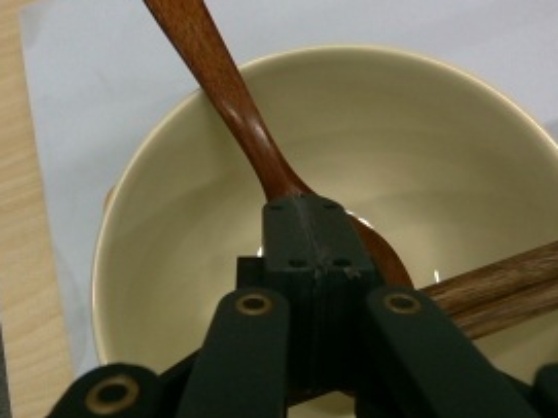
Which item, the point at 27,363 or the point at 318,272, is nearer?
the point at 318,272

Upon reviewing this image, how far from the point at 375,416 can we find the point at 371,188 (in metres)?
0.098

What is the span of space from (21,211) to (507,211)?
8.30 inches

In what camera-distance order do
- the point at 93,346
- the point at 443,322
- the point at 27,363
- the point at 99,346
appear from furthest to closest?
1. the point at 27,363
2. the point at 93,346
3. the point at 99,346
4. the point at 443,322

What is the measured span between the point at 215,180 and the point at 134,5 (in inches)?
5.27

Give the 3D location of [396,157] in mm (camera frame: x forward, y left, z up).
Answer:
(150, -39, 17)

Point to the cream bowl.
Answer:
[486, 200]

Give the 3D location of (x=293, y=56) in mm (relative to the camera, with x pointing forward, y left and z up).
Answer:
(122, -4, 42)

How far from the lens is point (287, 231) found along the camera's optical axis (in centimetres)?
9.1

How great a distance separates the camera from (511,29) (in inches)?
7.75

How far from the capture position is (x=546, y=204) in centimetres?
11.3

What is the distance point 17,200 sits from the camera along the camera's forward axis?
218mm

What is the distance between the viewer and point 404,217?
0.526ft

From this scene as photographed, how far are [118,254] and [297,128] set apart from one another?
0.067 m

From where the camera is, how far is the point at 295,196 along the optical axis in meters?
0.110

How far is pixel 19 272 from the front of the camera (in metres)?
0.206

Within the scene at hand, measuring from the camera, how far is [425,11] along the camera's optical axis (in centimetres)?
20.4

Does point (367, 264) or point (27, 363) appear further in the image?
point (27, 363)
